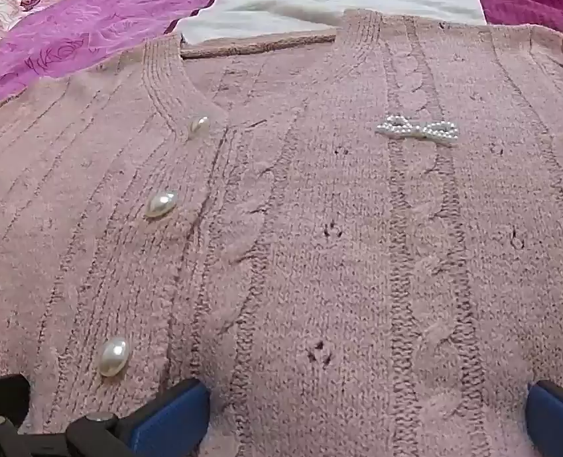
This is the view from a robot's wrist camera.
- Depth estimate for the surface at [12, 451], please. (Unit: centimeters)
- 7.0 cm.
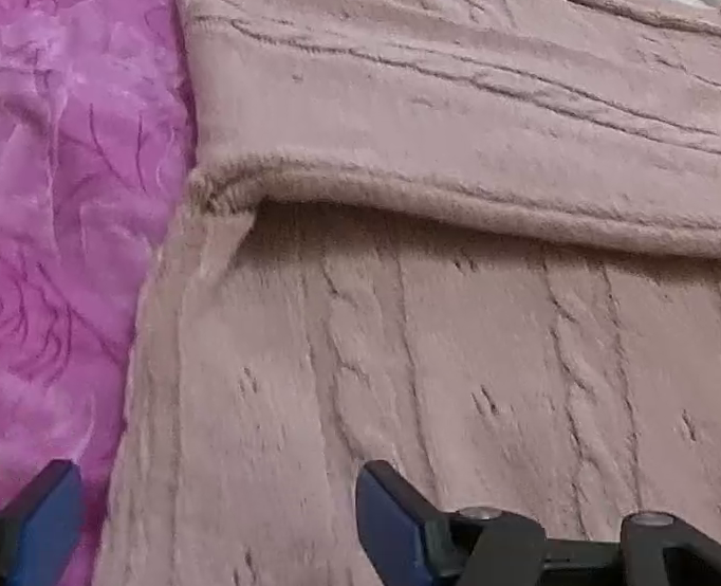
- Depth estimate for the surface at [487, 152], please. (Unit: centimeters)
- 26.3 cm.
